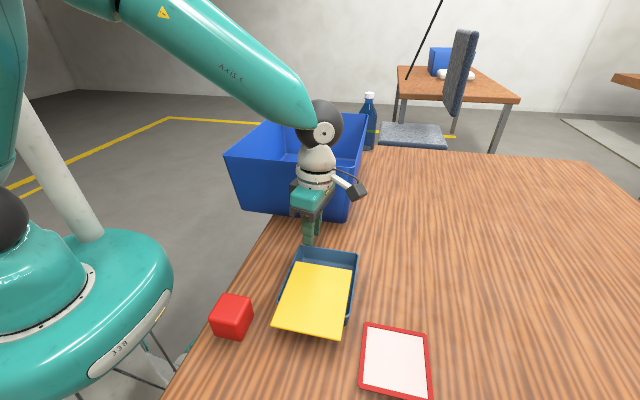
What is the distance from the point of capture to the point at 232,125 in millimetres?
3885

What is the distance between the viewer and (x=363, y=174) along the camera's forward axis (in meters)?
0.86

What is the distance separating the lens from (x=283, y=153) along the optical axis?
96.9cm

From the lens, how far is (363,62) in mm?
4498

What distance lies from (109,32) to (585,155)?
7.72 meters

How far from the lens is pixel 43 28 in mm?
5330

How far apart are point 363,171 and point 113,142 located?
3715 millimetres

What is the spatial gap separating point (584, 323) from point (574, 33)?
513.6cm

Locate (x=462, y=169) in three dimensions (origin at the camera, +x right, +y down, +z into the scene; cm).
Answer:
(46.3, -9.9, 88.5)

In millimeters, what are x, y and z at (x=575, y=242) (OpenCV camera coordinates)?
(558, 93, 595)

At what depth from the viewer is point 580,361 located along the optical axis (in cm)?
39.0

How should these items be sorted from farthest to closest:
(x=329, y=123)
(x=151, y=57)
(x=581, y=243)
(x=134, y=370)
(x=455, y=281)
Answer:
(x=151, y=57) > (x=134, y=370) > (x=581, y=243) > (x=455, y=281) > (x=329, y=123)

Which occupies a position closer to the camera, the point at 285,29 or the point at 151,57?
the point at 285,29

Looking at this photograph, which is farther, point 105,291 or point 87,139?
point 87,139

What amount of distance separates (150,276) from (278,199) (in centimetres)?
30.7

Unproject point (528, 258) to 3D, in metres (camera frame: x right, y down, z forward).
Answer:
(0.426, 0.120, 0.557)

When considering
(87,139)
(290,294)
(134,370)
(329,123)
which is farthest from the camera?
(87,139)

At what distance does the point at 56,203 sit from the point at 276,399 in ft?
1.94

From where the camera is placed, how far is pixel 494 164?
913 mm

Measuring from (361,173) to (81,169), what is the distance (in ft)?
10.50

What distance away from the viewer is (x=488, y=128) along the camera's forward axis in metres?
3.70

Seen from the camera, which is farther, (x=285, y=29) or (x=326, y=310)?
(x=285, y=29)

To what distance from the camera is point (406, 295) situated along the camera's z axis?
48.5 centimetres
